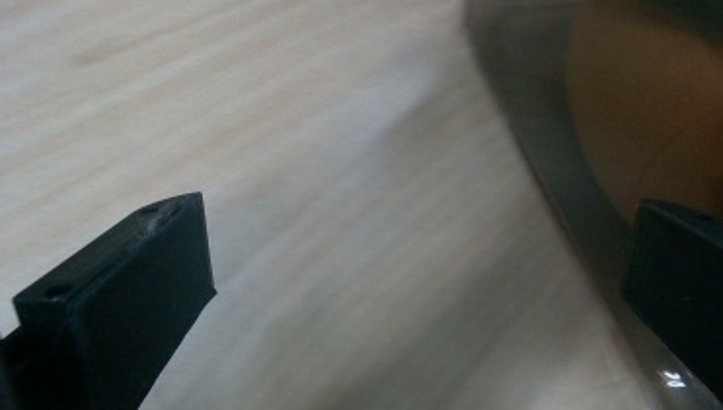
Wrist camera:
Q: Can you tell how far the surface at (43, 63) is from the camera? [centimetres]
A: about 16.0 cm
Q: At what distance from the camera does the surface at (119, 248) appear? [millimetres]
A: about 67 mm
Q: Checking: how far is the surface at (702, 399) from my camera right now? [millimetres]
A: about 123 mm
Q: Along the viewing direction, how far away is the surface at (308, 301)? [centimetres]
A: about 13.1 cm
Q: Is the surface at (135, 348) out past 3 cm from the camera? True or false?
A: true
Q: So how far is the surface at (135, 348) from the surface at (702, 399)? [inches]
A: about 6.0 in
